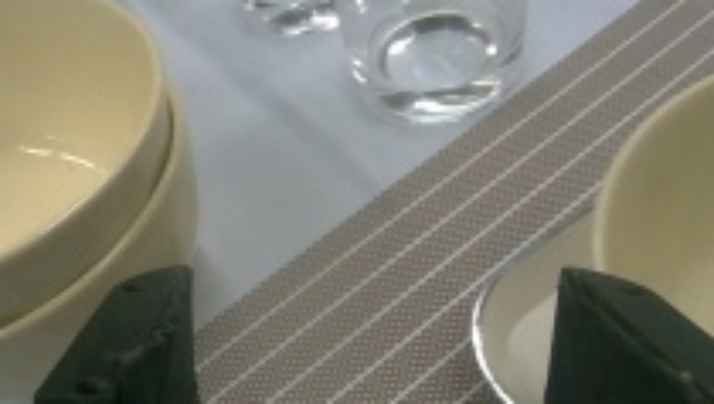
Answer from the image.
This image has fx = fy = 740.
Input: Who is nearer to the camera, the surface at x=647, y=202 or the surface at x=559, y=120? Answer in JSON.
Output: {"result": "surface at x=647, y=202"}
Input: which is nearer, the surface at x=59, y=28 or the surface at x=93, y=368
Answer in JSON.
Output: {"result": "surface at x=93, y=368"}
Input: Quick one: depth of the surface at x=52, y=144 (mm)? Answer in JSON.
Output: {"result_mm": 243}
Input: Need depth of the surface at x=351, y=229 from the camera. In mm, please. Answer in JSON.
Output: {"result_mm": 254}
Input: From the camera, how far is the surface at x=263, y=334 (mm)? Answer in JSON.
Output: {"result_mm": 232}
